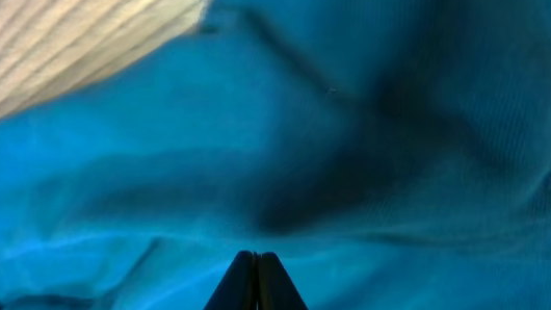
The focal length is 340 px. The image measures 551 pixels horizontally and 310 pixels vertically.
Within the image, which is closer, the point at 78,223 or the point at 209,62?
the point at 209,62

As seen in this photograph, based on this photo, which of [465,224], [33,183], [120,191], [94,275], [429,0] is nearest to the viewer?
[429,0]

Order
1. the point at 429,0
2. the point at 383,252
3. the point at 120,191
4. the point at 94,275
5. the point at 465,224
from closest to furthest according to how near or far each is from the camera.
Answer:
the point at 429,0 → the point at 465,224 → the point at 383,252 → the point at 120,191 → the point at 94,275

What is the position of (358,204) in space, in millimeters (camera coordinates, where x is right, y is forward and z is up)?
(33, 139, -20)

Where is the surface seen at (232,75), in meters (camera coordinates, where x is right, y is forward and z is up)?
(-0.018, 0.135, 0.032)

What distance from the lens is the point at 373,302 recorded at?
17.2 centimetres

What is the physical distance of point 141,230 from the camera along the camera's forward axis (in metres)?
0.180

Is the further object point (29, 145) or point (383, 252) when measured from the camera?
point (29, 145)

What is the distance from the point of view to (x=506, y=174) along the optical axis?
0.123 meters

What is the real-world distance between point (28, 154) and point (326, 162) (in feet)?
0.586

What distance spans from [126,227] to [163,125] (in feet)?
0.219

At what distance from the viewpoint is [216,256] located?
0.176 m

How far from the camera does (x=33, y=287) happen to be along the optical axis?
0.265 meters

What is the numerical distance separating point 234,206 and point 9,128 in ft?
0.486

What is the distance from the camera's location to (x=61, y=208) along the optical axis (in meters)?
0.203

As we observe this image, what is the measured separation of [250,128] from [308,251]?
65 mm

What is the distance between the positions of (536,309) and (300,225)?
0.104 metres

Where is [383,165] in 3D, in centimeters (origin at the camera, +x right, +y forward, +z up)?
(4.2, 13.4, -0.4)

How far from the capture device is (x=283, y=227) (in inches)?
5.94

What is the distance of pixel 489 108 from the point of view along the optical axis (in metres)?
0.117

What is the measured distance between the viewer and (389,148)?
0.133 m

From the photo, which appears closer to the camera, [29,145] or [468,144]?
[468,144]

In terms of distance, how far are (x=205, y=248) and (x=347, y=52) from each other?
120 mm
